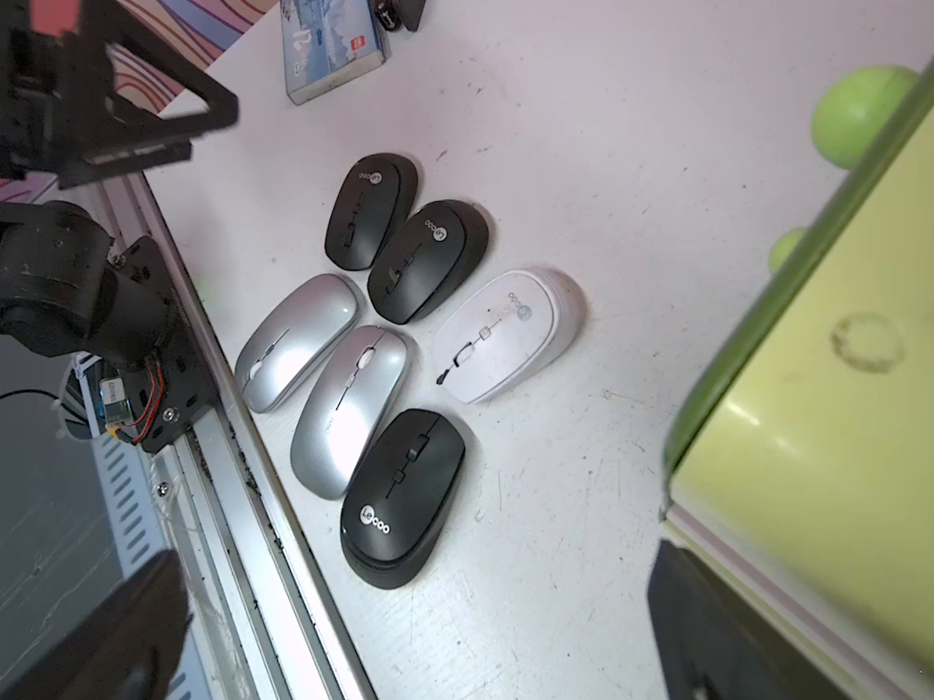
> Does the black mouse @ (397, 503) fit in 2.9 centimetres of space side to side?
No
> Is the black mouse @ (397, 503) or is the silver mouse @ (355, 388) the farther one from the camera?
The silver mouse
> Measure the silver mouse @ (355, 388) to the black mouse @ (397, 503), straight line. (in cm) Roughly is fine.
About 8 centimetres
